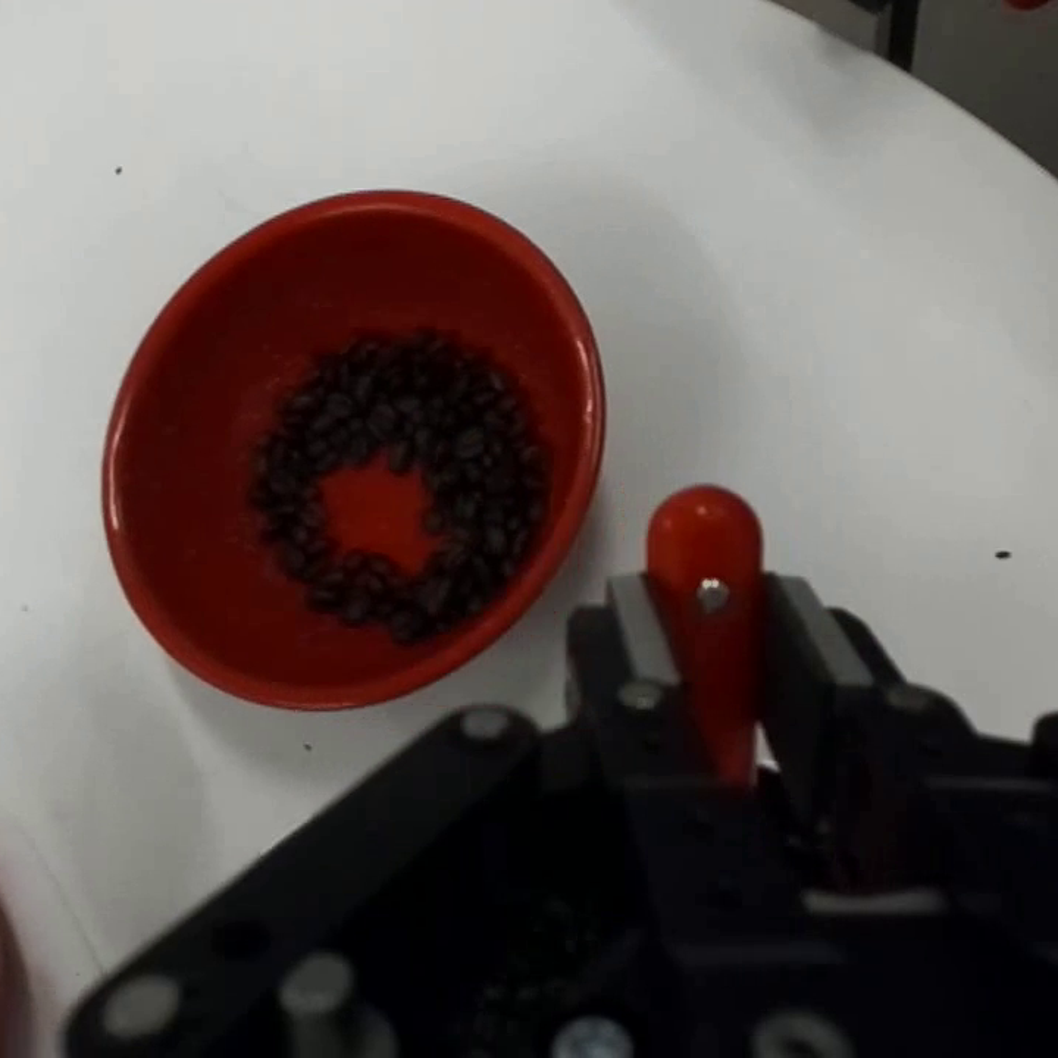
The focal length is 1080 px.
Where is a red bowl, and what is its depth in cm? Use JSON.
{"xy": [379, 262], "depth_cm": 33.8}
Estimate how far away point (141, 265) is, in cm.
43.3
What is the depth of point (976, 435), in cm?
32.3
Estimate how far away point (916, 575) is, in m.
0.318
